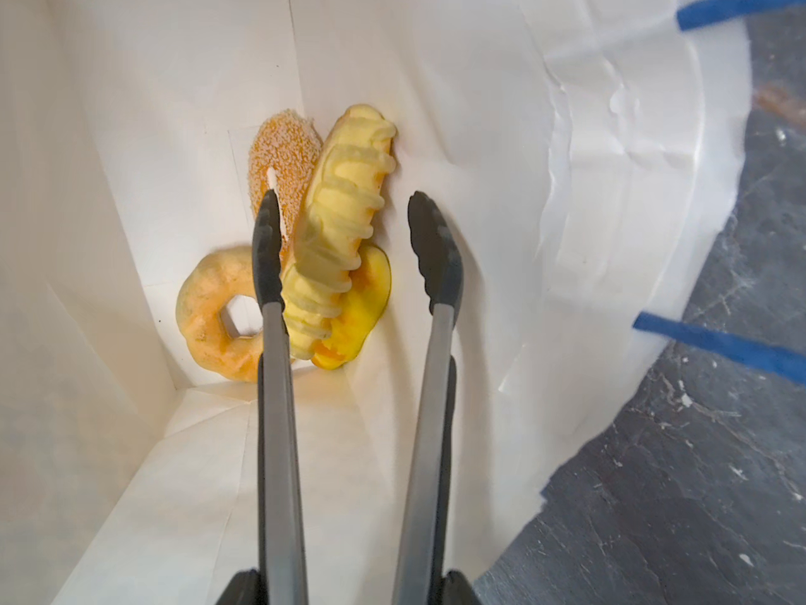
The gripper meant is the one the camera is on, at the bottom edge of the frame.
The sesame bun seen at 284,147, left of the hand or right of it?
a. right
b. left
Answer:
b
what's the forward distance to the sesame bun seen at 284,147 from the fingertips along the approach axis
a. 11.1cm
b. 21.9cm
Answer:
b
